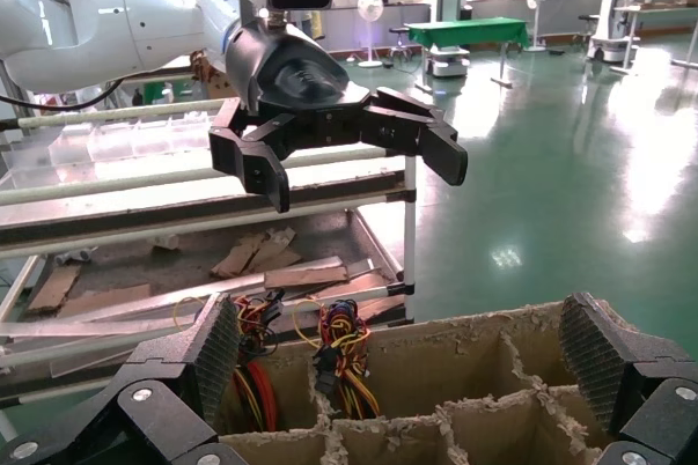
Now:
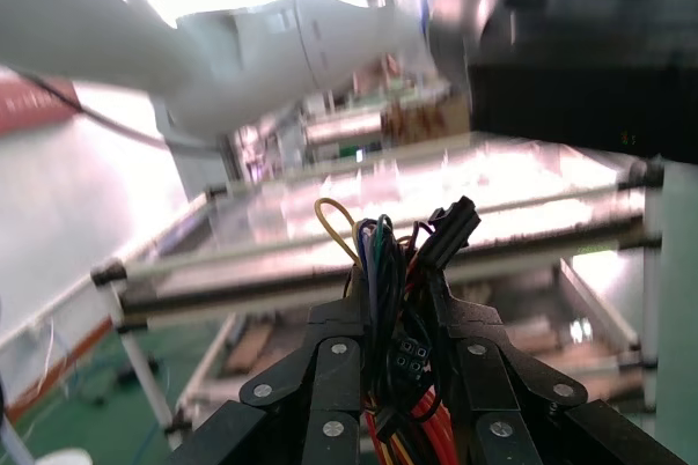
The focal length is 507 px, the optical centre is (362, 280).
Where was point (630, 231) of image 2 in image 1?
[394, 188]
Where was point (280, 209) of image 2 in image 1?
[86, 149]
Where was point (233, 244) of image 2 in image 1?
[33, 182]
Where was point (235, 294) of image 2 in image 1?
[40, 235]
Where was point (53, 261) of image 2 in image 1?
out of view
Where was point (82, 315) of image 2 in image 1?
out of view
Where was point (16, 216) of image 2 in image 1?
out of view
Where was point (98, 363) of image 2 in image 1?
out of view
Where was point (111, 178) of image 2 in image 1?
out of view
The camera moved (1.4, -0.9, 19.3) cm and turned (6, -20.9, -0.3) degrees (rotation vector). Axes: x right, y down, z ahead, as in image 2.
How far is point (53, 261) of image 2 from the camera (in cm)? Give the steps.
In image 1: out of view, so can't triangulate
Depth ~ 279.2 cm
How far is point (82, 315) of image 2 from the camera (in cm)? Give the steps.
In image 1: out of view, so can't triangulate
Depth ~ 292.4 cm
